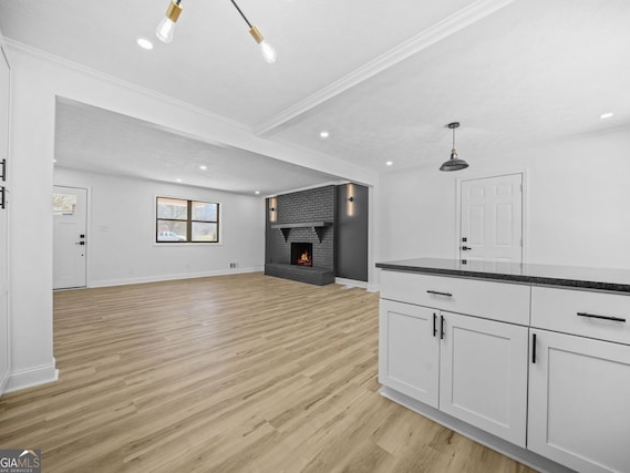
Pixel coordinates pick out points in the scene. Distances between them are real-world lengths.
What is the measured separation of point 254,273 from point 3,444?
6.99 m

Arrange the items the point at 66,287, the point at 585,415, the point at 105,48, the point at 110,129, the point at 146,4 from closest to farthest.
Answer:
the point at 585,415 → the point at 146,4 → the point at 105,48 → the point at 110,129 → the point at 66,287

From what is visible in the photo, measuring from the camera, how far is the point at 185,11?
1.70 metres

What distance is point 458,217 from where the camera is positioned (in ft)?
15.2

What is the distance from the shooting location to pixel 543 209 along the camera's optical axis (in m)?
3.80

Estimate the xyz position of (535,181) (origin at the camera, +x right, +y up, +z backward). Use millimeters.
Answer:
(3349, 840, -3873)

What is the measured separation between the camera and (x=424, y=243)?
5099 millimetres

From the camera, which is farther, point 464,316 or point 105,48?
point 105,48

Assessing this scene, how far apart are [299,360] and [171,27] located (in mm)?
2491

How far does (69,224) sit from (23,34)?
4.99 m

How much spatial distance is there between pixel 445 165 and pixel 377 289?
10.5 feet

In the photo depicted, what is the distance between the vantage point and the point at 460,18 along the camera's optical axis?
1611mm

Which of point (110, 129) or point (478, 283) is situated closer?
point (478, 283)

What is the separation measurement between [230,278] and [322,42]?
6447mm

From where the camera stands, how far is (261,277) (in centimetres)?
756

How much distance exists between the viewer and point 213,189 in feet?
25.7

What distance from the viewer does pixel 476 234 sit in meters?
4.43

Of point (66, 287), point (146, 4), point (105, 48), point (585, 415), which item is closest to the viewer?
point (585, 415)

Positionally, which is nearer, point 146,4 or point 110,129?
point 146,4

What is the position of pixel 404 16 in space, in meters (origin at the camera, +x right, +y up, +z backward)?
(0.58, 1.41, -1.66)

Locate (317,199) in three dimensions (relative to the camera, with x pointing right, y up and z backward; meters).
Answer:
(0.08, 0.96, -6.90)

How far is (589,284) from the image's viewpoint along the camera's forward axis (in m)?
1.12

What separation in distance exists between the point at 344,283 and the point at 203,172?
4044mm
